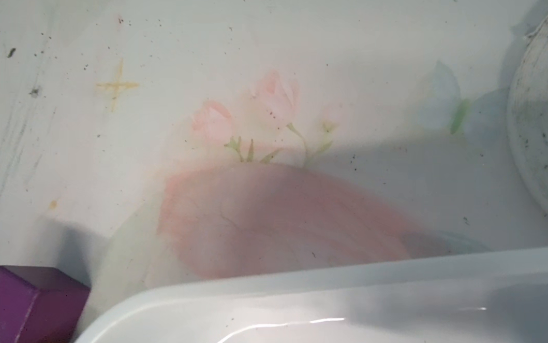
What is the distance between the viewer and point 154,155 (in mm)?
212

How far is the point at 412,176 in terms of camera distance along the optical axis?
156 mm

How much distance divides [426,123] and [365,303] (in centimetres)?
8.4

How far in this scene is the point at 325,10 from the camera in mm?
198

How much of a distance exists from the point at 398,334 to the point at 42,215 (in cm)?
21.2

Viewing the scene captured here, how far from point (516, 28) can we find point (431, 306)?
0.13m

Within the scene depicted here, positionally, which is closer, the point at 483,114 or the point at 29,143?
the point at 483,114

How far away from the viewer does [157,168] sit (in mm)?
209

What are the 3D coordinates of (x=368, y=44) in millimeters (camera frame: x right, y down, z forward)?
(50, -60, 184)

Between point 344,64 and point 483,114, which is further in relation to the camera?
point 344,64

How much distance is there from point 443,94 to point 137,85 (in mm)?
174

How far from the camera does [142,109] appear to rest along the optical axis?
0.22 metres

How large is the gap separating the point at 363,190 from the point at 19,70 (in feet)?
0.79

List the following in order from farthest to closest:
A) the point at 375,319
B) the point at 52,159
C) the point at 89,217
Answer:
the point at 52,159 > the point at 89,217 > the point at 375,319

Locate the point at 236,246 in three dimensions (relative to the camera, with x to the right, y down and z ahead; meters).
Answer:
(-0.018, 0.036, 0.179)

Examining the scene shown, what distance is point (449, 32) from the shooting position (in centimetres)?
16.9

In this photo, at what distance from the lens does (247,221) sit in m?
0.18

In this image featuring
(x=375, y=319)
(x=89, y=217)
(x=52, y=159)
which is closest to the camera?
(x=375, y=319)

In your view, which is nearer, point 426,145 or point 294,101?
point 426,145

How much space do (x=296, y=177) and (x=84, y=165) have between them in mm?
131

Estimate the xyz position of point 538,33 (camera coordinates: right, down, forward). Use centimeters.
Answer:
(12.1, -5.9, 15.1)

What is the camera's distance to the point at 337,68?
0.611 feet

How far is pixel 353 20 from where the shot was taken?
191 millimetres
